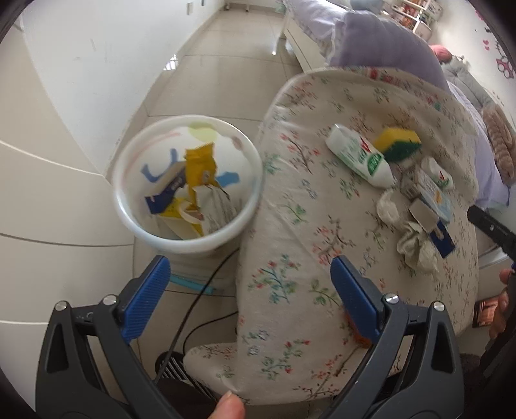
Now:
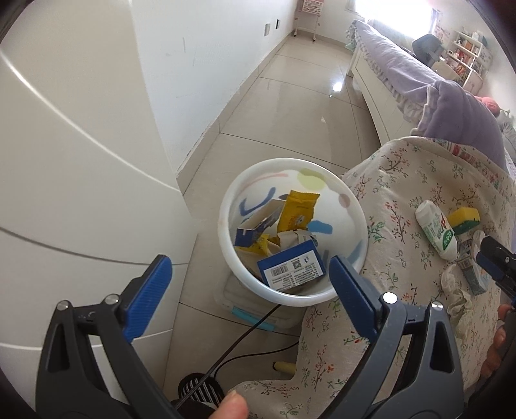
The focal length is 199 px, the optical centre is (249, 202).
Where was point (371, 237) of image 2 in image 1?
[265, 172]
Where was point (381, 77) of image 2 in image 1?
[307, 31]
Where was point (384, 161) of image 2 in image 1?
[283, 98]
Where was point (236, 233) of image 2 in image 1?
[146, 201]
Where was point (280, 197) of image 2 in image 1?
[184, 157]
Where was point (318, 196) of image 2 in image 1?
[212, 145]
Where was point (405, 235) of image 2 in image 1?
[312, 164]
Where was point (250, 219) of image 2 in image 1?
[157, 185]
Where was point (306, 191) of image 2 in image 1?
[201, 144]
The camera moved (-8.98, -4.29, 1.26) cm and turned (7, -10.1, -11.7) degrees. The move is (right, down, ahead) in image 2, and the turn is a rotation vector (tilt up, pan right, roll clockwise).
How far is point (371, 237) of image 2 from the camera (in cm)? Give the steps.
In image 1: (265, 172)
Lens distortion: too large to triangulate
Depth ≈ 21.3 cm
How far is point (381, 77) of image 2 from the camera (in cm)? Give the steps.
In image 1: (307, 31)
Lens distortion: too large to triangulate
Depth ≈ 61.3 cm
